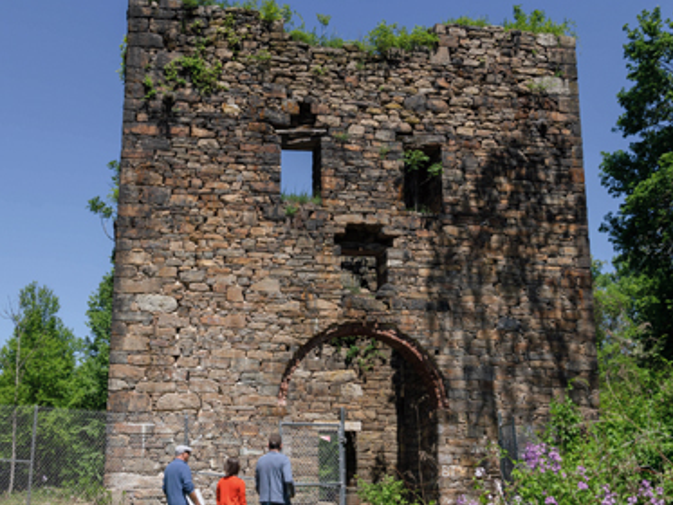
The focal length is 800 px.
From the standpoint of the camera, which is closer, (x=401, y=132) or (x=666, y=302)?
(x=401, y=132)

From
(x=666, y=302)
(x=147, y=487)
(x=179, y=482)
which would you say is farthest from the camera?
(x=666, y=302)

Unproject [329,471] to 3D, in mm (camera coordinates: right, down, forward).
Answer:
(-175, 4894, 17864)

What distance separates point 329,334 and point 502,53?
5766 mm

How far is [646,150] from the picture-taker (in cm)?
1877

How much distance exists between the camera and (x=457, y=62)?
13.5 meters

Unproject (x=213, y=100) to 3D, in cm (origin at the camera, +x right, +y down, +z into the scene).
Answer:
(-191, -236, 1228)

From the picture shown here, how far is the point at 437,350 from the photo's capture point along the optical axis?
12.4 m

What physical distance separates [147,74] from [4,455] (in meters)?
7.74

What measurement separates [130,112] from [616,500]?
30.3 ft

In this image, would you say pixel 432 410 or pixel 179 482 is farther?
pixel 432 410

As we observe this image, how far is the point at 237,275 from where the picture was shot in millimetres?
11847

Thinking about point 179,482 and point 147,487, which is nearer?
point 179,482

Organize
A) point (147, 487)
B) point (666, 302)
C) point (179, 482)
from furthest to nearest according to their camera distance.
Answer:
point (666, 302), point (147, 487), point (179, 482)

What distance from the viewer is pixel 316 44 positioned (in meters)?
13.0

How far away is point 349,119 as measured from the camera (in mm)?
12772

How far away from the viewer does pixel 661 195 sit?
17.6 m

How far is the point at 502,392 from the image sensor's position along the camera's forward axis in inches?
490

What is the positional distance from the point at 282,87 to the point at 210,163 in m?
1.73

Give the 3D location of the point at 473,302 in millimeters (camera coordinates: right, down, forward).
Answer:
(2141, 777, 12643)

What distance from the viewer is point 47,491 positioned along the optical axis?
11.8 meters

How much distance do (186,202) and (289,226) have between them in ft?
5.21

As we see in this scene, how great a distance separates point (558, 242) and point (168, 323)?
6.45 m
